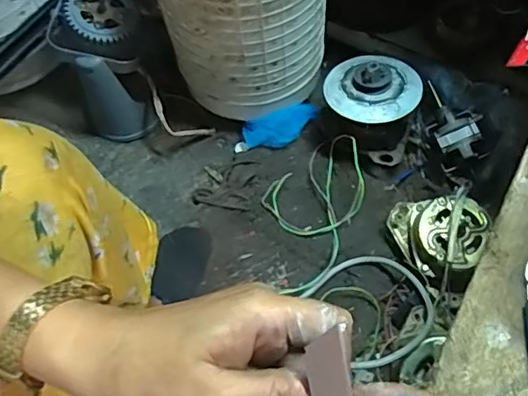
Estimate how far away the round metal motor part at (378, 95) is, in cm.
85.7
